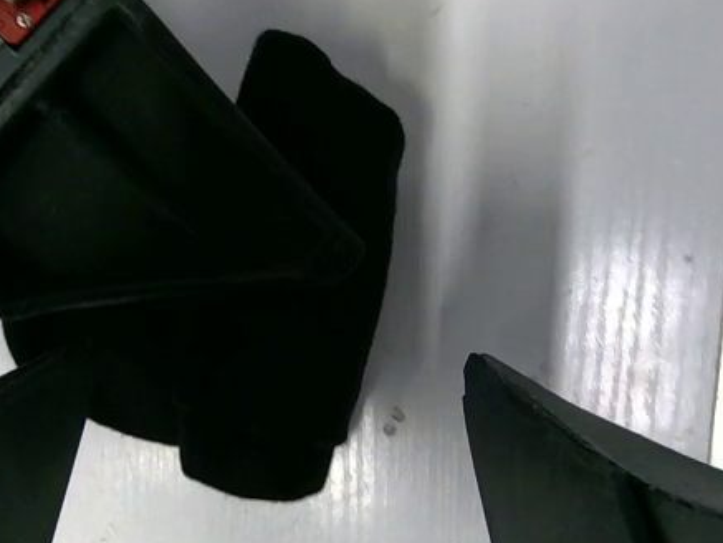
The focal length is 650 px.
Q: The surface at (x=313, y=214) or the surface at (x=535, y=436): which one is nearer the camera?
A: The surface at (x=535, y=436)
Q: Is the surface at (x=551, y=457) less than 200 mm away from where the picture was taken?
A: Yes
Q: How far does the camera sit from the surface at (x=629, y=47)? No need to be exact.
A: 171 mm
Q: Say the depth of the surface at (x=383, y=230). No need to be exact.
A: 172 mm
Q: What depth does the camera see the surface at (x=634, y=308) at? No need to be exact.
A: 177 mm
